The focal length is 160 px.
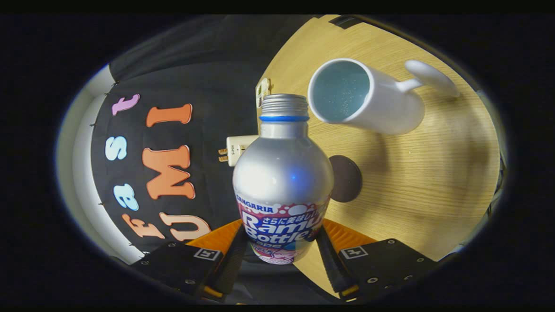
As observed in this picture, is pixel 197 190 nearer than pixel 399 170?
No

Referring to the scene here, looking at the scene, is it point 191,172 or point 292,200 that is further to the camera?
point 191,172

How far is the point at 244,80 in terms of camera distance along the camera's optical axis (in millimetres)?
630

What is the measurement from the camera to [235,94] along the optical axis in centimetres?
63.0

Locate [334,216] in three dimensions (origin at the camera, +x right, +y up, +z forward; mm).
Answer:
(91, -109, 216)

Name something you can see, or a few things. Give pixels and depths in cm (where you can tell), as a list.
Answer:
- bottle (282,178): 7.9 cm
- small white plug block (235,149): 39.1 cm
- wooden table (433,188)
- white cup (372,100)
- dark round coaster (346,178): 18.5 cm

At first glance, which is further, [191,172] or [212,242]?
[191,172]

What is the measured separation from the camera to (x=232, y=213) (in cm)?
67.1

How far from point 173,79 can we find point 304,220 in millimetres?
823

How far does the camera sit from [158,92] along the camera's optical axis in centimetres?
51.0

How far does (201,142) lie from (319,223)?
2.051 ft

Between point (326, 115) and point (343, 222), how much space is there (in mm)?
182

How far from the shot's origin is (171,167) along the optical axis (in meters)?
0.557

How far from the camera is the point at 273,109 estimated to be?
85mm

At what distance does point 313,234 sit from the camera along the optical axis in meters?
0.103

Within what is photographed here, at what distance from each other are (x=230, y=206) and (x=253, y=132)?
403 millimetres

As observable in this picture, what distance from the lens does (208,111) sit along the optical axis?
60.1 cm

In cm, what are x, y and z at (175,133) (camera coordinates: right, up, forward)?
(-43.5, 12.1, 55.7)
